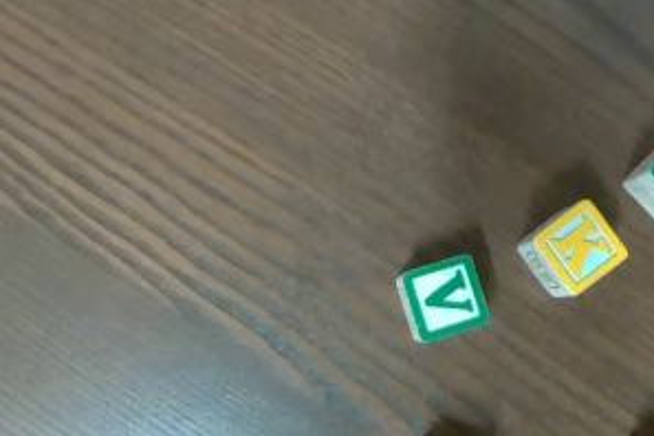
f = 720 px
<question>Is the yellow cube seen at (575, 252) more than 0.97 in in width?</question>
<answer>yes</answer>
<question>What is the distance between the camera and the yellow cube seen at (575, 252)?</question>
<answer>It's roughly 29.8 cm from the lens.</answer>
